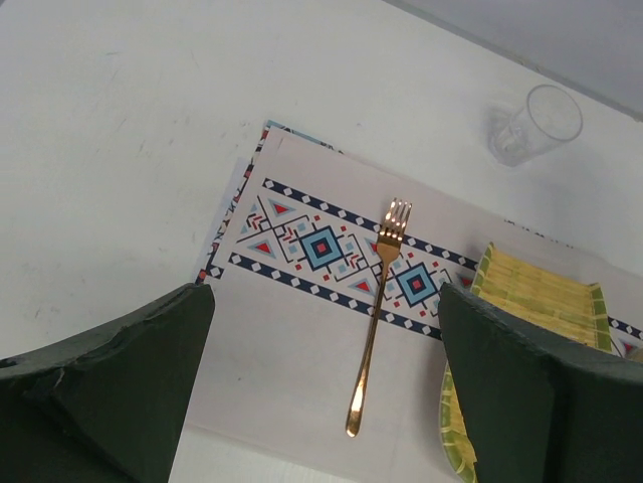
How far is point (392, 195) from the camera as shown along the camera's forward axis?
1.297 feet

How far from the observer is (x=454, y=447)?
309mm

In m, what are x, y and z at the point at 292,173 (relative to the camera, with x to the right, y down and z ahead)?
(-0.028, -0.069, 0.378)

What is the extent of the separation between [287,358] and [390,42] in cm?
36.7

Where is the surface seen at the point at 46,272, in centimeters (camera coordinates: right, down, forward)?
(-21.8, 2.1, 30.9)

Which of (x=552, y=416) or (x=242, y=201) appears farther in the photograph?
(x=242, y=201)

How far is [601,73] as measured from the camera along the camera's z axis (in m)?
0.51

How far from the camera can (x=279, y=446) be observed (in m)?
0.31

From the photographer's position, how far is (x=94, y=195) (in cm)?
33.3

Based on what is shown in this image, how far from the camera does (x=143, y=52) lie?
0.38 meters

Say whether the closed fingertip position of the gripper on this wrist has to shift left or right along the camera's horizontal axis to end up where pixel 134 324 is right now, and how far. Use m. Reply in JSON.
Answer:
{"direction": "left", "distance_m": 0.048}

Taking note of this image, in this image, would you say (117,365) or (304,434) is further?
(304,434)

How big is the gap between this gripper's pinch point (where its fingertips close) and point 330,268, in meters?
0.21

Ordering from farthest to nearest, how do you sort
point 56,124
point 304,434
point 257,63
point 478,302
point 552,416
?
point 257,63
point 56,124
point 304,434
point 478,302
point 552,416

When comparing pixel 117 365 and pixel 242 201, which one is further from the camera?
pixel 242 201

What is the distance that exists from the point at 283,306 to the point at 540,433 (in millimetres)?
274

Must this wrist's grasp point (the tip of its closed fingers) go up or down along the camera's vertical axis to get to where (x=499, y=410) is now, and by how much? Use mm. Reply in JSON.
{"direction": "down", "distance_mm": 23}

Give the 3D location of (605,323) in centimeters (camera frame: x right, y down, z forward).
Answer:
(26.9, 7.4, 37.0)

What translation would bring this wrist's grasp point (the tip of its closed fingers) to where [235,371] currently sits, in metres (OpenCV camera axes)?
(-0.070, 0.084, 0.169)

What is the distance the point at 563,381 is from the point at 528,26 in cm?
54.6

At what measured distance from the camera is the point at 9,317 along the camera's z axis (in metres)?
0.29

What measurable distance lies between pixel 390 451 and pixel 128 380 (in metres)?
0.29

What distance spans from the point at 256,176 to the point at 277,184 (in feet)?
0.07

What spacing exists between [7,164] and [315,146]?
267 mm

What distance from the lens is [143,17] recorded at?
0.39m

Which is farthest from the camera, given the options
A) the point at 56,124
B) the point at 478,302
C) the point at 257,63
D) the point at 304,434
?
the point at 257,63

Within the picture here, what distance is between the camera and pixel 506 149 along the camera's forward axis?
16.74 inches
